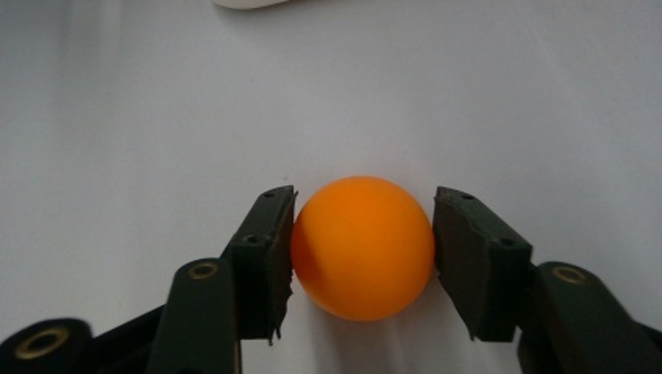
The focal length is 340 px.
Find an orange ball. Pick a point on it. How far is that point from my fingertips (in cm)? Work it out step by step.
Where the fingertips would meet: at (357, 206), depth: about 11.2 cm
Orange ball: at (363, 248), depth: about 7.8 cm
Ahead = object depth - fingertip depth = 7.8 - 11.2 = -3.4 cm
Right of the fingertips: about -0.1 cm
Down from the fingertips: about 0.8 cm
Total distance = sqrt(ahead^2 + right^2 + down^2) = sqrt((-3.4)^2 + (-0.1)^2 + 0.8^2) = 3.5 cm
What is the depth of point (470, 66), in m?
0.143
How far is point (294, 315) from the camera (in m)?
0.113
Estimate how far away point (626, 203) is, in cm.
11.5
